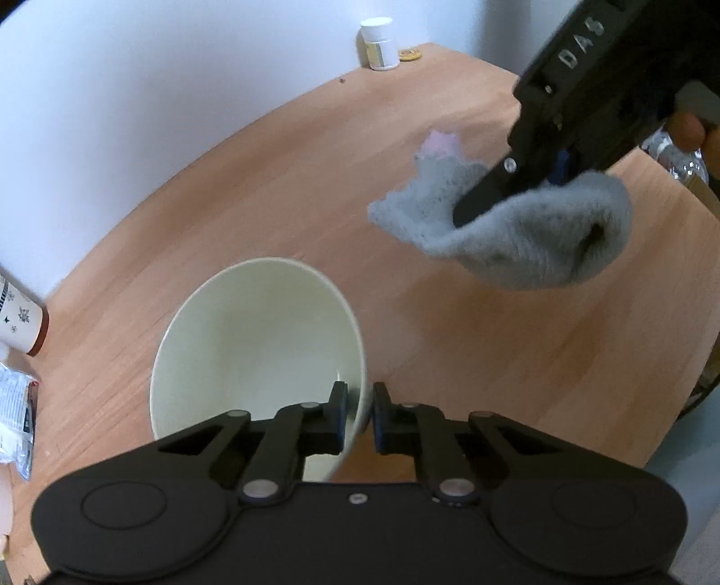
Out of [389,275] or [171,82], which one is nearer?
[389,275]

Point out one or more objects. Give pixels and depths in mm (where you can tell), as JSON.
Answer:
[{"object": "pale green bowl", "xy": [256, 341], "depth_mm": 167}, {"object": "small white bottle", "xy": [378, 43], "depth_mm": 315}, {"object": "cloth", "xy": [508, 229]}, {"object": "yellow cap", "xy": [409, 55], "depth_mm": 355}, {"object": "wooden table", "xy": [224, 189], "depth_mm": 300}]

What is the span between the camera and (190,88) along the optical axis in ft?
0.902

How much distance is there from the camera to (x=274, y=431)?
0.272 ft

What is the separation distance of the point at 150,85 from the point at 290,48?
164 mm

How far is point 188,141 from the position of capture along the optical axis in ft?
1.049

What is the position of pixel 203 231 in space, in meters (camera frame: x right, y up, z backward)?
(-0.141, 0.068, -0.279)

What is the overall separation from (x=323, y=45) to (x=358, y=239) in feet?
0.923

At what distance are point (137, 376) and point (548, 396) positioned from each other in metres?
0.295

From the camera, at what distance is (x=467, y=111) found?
28.7cm

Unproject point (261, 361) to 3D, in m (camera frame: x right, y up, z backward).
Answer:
(-0.051, -0.028, -0.169)

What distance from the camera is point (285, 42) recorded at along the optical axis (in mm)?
292

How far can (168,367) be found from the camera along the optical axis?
152 millimetres

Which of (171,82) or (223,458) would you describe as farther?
(171,82)

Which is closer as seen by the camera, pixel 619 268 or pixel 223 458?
pixel 223 458

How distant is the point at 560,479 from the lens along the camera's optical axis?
56 mm

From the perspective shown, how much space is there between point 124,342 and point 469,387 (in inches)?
10.92

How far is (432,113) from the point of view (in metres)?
0.294
